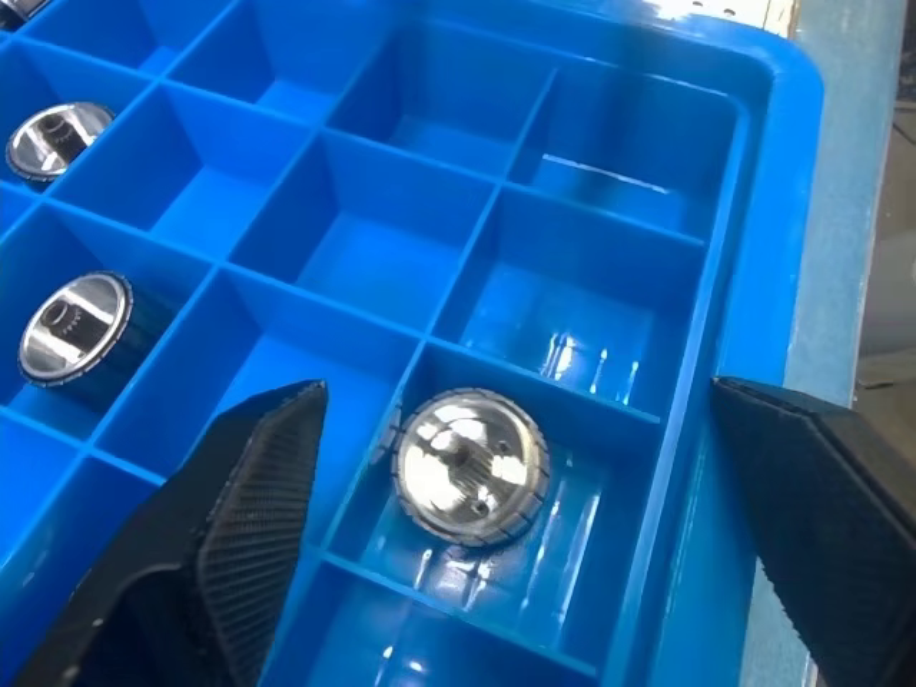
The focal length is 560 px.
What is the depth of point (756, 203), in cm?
12.2
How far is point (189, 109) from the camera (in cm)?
16.5
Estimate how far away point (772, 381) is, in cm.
10.3
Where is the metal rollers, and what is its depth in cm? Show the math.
Pixel: (471, 468)
Opposite edges: (400, 438), (545, 496)
Span in pixels = √((545 − 400)² + (496 − 438)²) = 156 px
Actual span ≈ 3.5 cm
Depth = focal length × actual span ÷ span in pixels = 560 × 3.5 ÷ 156 = 12.6 cm
